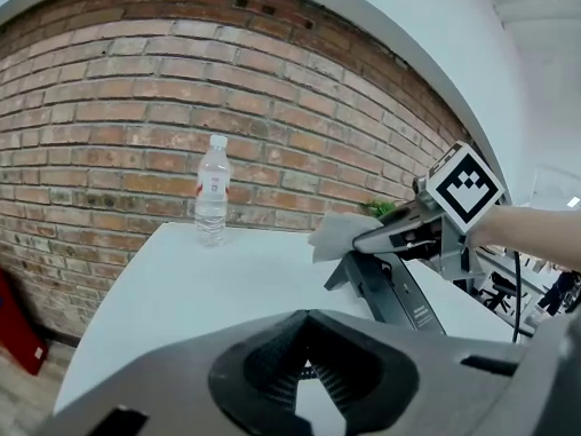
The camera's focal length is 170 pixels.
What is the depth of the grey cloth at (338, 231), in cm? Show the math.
Actual size: about 6.7 cm
Edge pixels: (325, 215), (353, 249)
Apparent size = sqrt((353 - 325)^2 + (249 - 215)^2) = 44 px
Distance from the camera = focal length * actual size / apparent size = 170 * 6.7 / 44 = 25.9 cm
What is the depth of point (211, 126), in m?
0.358
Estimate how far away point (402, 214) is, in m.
0.229
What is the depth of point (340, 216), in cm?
25.1
